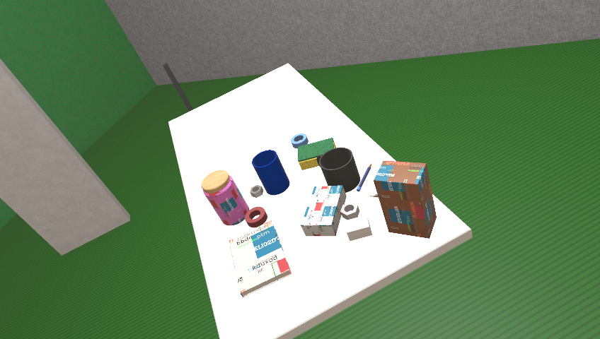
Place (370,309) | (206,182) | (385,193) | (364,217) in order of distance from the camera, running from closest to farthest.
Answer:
(385,193)
(364,217)
(206,182)
(370,309)

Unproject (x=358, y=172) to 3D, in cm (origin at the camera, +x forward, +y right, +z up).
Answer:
(109.4, 15.1, -0.8)

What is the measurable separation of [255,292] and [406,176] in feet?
1.368

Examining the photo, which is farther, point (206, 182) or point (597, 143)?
point (597, 143)

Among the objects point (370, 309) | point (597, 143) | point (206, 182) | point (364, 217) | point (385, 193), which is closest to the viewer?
point (385, 193)

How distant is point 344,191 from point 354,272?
23.4cm

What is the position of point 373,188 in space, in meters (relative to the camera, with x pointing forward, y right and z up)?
(1.062, 0.186, -0.049)

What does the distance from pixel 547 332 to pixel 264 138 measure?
49.51 inches

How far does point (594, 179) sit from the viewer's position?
198.7 centimetres

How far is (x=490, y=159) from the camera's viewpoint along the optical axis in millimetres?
2295

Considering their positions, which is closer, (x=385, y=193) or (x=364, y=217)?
(x=385, y=193)

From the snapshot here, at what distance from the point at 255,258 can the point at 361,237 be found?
0.252m

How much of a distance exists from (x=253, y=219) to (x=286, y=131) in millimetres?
407

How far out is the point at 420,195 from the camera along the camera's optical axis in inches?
32.12

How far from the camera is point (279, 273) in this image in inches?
36.74

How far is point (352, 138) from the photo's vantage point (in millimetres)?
1255

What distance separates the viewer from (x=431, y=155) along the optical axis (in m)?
2.474

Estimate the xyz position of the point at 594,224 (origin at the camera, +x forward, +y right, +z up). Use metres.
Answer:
(1.815, 1.268, -0.236)

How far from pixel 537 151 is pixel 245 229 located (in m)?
1.816

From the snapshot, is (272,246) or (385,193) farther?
(272,246)

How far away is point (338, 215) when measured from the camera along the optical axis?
100.9 cm

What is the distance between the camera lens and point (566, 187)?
2.003 m

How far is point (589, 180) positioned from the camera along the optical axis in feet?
6.529
